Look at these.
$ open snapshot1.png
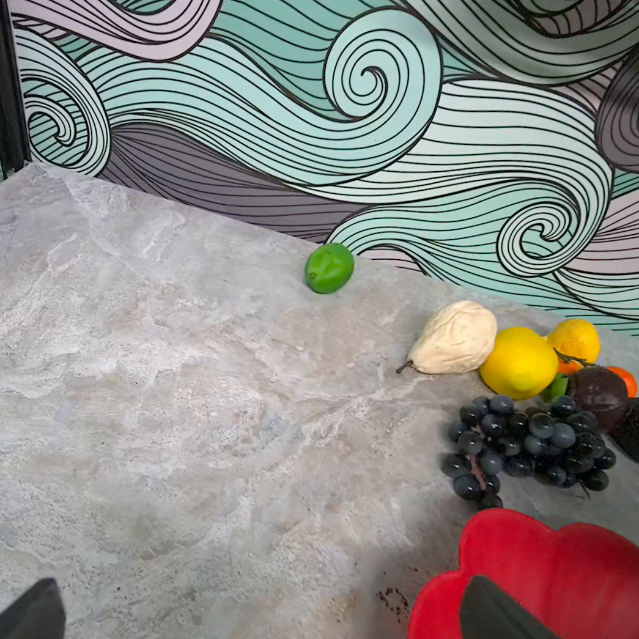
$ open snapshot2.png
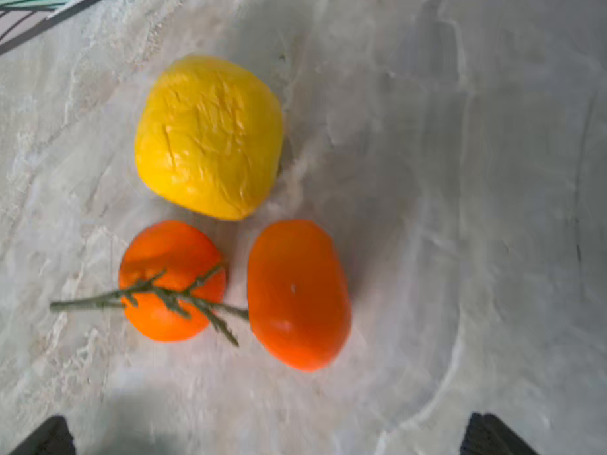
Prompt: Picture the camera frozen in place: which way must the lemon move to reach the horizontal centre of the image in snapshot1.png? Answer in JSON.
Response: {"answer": "left"}

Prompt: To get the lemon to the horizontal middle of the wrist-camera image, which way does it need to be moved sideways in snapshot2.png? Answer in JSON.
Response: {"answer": "right"}

